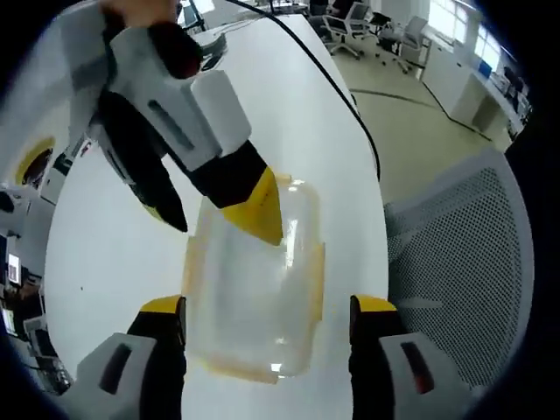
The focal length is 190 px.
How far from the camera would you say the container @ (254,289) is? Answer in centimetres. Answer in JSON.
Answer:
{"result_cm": 20.2}
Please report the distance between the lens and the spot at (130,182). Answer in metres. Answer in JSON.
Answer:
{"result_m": 0.108}
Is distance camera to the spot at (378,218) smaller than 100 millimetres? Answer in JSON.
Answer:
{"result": false}
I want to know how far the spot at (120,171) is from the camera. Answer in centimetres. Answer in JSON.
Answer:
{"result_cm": 10.0}
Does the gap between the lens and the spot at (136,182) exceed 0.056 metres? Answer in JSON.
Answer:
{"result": true}
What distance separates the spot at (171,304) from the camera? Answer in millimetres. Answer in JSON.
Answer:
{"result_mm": 77}
